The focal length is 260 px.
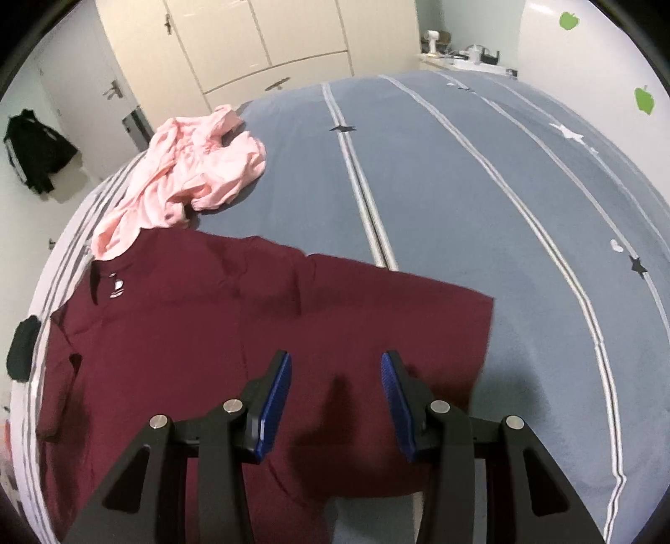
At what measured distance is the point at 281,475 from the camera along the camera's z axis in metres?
0.13

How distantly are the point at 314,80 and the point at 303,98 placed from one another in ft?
2.62

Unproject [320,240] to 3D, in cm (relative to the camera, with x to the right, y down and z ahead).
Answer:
(-1.5, -4.6, 23.2)

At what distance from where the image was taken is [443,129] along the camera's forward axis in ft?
1.03

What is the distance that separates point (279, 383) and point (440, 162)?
0.988 ft

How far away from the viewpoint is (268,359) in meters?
0.18

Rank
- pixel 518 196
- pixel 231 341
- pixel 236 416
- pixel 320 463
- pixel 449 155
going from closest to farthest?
pixel 236 416, pixel 320 463, pixel 231 341, pixel 518 196, pixel 449 155

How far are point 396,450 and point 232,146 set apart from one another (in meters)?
0.46

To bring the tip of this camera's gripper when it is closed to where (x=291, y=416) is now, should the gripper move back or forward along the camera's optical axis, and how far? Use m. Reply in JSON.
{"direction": "forward", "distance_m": 0.023}

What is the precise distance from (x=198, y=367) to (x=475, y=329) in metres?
0.21

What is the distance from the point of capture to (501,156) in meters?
0.26

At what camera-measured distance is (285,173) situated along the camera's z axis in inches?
12.14

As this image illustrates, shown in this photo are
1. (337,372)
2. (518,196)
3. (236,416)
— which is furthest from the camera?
(518,196)

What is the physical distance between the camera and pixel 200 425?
2.72 inches

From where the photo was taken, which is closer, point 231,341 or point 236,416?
point 236,416

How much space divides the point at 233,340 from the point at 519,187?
34.1cm

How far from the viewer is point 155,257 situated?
0.844ft

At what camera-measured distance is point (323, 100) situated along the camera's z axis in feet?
1.52

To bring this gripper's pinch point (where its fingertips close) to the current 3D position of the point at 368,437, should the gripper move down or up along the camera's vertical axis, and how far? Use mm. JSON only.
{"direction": "down", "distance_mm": 52}

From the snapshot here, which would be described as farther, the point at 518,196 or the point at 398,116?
the point at 398,116

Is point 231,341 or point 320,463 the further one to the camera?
point 231,341

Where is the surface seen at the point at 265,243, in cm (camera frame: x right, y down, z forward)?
(-6.8, -4.5, 23.9)

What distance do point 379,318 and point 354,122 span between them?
1.155 ft

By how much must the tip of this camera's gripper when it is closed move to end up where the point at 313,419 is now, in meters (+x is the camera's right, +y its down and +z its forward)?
(-0.016, 0.046, 0.020)

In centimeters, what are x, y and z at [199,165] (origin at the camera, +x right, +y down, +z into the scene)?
(-22.8, -21.0, 35.1)

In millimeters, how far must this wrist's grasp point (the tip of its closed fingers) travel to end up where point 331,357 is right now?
41

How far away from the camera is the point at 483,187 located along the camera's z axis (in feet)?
0.77
